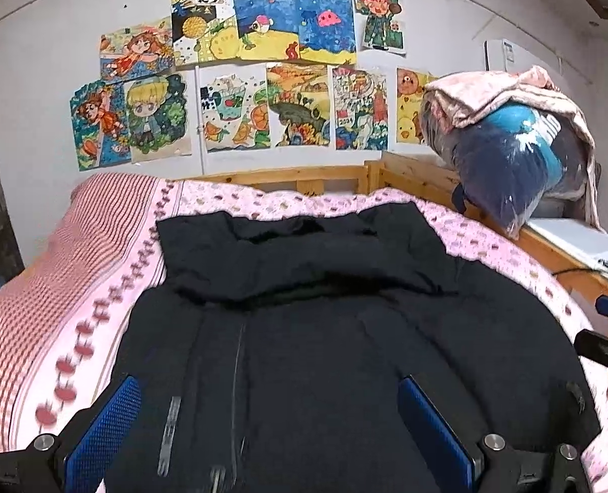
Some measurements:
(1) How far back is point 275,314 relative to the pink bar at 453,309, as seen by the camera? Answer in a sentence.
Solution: This image doesn't seem to have a pink bar in it.
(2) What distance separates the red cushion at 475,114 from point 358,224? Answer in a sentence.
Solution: I'd need a view that shows the red cushion, and this one doesn't.
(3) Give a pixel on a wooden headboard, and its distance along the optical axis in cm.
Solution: 299,180, 123.3 centimetres
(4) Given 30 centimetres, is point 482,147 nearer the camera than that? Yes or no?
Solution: no
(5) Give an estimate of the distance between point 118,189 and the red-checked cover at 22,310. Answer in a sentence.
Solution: The distance of point 118,189 from the red-checked cover at 22,310 is about 42.8 centimetres.
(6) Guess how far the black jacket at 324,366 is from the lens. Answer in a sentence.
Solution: The black jacket at 324,366 appears at a camera distance of 23.2 centimetres.
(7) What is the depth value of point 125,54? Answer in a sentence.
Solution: Looking through the camera, point 125,54 is about 89.4 centimetres away.
